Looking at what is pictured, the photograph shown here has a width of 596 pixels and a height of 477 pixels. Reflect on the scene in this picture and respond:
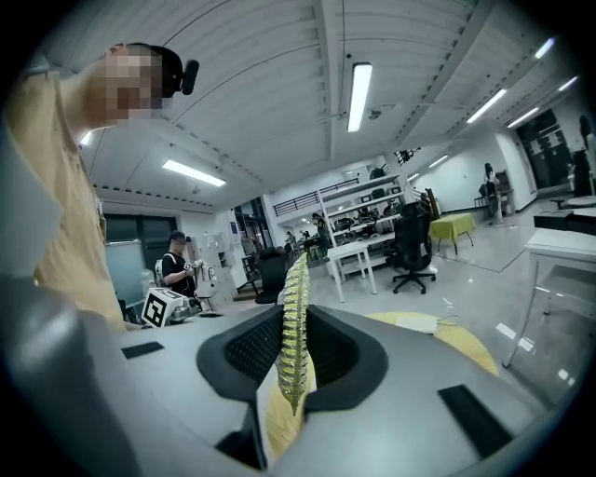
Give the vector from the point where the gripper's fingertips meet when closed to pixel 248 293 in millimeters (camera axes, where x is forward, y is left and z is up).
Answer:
(3489, 1342, -1507)

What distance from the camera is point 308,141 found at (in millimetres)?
2488

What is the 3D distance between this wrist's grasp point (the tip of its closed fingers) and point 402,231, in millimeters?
1931

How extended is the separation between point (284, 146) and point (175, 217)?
3.341 meters

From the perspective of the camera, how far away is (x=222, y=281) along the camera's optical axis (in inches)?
131.38

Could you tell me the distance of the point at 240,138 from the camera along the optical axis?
1.924 meters

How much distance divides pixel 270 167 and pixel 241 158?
805 millimetres

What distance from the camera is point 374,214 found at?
2765mm

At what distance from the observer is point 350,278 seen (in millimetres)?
2839

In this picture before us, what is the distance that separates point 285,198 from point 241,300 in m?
3.853

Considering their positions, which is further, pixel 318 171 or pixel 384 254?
pixel 318 171

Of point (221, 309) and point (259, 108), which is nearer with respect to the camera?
point (259, 108)

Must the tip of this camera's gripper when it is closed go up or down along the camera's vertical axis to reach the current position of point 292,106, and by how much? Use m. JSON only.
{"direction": "up", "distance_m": 1.909}

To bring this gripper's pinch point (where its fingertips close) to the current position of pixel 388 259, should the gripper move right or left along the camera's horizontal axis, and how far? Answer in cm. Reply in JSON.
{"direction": "right", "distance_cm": 133.8}

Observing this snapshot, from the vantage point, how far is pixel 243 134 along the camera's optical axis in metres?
1.863

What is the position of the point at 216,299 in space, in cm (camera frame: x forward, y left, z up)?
(299.9, 197.9, -155.0)

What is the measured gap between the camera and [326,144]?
107.87 inches

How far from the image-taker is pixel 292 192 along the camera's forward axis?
530.4 centimetres

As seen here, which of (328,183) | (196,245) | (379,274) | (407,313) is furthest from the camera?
(328,183)

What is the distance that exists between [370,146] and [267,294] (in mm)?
4108

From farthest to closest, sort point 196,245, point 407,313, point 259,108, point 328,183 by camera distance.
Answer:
point 328,183
point 196,245
point 259,108
point 407,313

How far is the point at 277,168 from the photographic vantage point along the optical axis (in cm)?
323.9

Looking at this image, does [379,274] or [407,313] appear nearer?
[407,313]

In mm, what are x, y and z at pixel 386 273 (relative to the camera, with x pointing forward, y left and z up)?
(2403, -1716, -716)

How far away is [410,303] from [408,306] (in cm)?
8.5

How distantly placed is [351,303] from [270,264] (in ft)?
4.822

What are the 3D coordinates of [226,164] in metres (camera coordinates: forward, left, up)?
(2.308, 1.323, 1.354)
